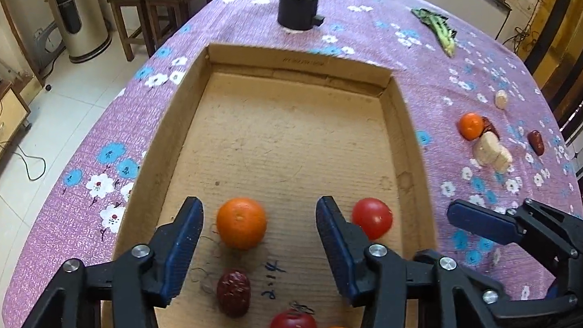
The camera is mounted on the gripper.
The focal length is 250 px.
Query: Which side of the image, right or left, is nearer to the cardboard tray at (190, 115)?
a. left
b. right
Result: a
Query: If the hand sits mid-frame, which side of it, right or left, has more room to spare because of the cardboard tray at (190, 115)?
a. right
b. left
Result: a
